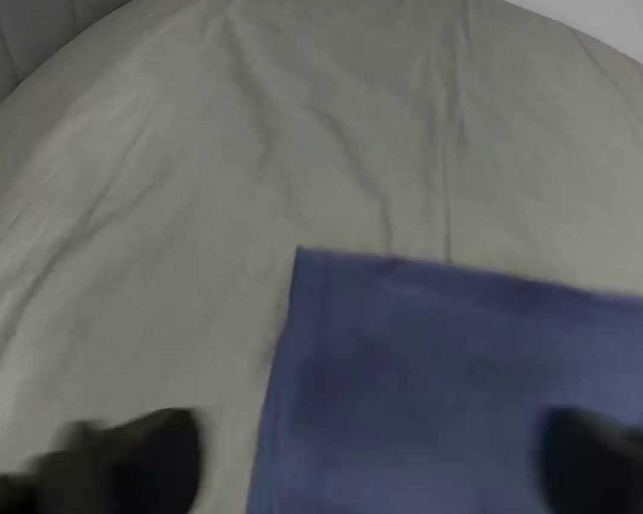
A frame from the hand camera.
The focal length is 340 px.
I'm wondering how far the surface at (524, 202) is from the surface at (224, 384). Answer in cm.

22.7

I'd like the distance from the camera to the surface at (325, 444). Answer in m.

0.135

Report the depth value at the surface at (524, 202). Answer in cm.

21.5

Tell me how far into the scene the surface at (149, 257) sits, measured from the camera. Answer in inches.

7.2

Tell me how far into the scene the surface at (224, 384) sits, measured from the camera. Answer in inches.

5.9

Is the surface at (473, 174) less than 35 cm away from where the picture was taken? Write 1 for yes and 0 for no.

1

